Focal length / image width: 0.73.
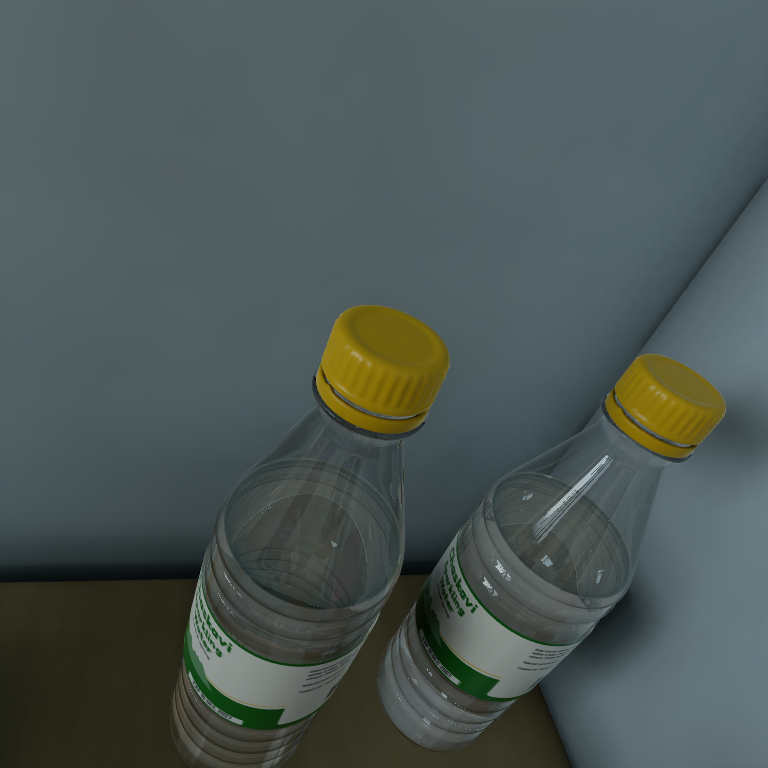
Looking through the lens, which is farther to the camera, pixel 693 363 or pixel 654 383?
pixel 693 363

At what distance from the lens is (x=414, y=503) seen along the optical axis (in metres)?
0.329

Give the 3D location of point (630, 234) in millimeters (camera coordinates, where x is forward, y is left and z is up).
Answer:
(239, -103, 63)

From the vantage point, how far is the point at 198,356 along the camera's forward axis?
230 mm

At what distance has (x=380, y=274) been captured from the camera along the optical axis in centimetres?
22.4

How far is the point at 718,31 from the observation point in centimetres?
19.2

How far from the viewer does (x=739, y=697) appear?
22.3cm

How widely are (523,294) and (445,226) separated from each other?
2.05 inches

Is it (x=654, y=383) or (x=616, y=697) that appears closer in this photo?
(x=654, y=383)

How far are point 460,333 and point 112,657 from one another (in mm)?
219

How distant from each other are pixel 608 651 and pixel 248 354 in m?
0.228

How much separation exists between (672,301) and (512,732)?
0.235 metres

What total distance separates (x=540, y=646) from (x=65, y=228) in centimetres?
22.3

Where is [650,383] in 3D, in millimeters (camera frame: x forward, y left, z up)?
(175, -81, 0)

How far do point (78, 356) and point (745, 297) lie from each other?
270mm

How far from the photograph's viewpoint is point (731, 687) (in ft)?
0.743

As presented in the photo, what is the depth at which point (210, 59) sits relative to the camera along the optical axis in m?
0.165

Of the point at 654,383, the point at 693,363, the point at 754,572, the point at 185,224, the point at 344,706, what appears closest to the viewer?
the point at 654,383

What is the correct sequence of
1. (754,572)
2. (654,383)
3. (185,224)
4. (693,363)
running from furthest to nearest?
(693,363), (754,572), (185,224), (654,383)

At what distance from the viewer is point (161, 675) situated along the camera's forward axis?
26.6cm

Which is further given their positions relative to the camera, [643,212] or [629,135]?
[643,212]

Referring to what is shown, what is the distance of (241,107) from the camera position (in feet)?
0.573

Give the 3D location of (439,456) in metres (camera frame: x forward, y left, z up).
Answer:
(0.306, -0.030, -0.039)
